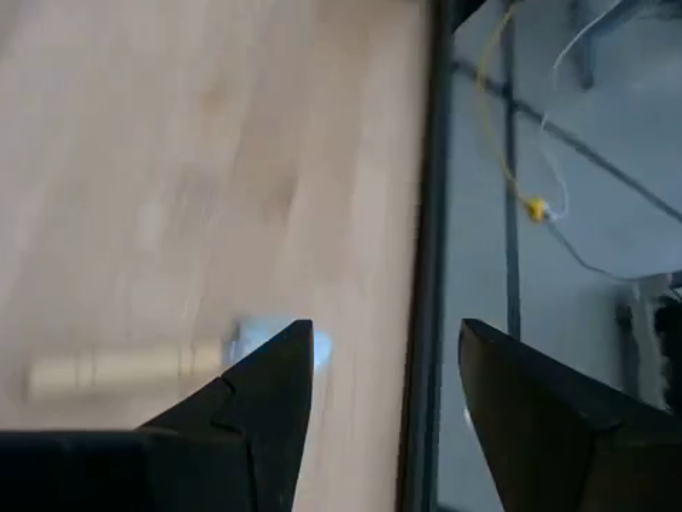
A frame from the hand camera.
1. I want to know how far point column 631, row 256 is from the camera. (Unit: mm)
2371 millimetres
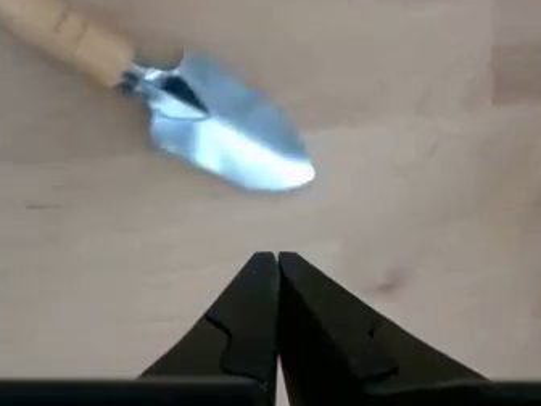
2. I want to know how far point column 13, row 237 is from the camera. (Unit: mm)
175 millimetres
